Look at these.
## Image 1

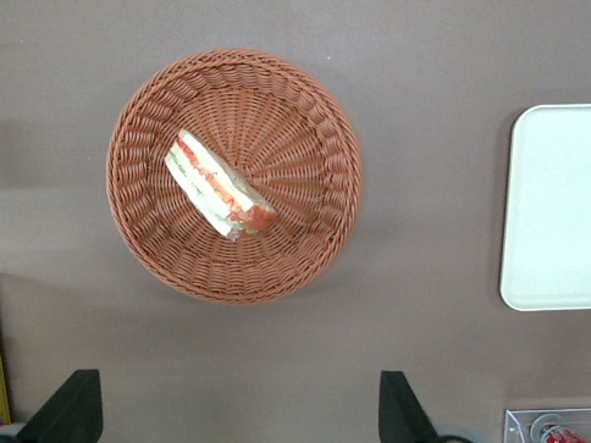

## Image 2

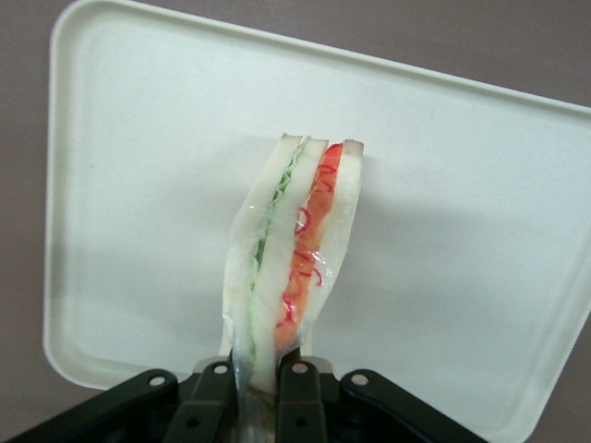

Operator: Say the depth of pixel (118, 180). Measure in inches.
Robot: 9.4in
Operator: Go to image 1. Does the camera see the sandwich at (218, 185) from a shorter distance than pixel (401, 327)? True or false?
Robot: True
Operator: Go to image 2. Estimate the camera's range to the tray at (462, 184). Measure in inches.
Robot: 9.4in
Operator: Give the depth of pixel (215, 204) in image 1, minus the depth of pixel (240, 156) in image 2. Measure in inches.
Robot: 10.0in
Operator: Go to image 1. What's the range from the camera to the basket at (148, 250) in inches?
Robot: 22.3in
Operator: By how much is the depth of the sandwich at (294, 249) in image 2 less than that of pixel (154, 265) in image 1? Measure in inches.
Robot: 16.8in
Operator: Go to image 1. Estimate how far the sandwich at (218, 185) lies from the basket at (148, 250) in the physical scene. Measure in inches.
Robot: 5.6in
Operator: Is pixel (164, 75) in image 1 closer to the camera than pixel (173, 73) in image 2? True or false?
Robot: False
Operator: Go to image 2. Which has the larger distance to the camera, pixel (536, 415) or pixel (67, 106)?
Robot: Pixel (536, 415)
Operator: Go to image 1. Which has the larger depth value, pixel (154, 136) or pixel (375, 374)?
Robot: Pixel (375, 374)
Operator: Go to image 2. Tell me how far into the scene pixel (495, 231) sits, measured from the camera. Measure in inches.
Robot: 9.8in
